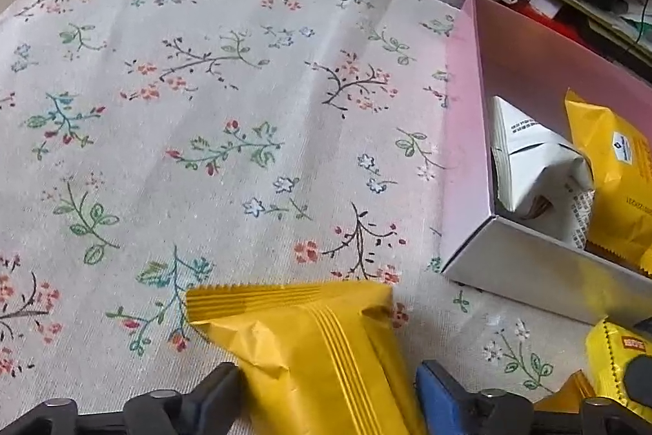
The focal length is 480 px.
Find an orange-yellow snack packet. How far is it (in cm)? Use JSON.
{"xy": [332, 391], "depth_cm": 12.4}
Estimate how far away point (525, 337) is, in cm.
20.0
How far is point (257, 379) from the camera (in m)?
0.13
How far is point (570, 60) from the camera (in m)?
0.28
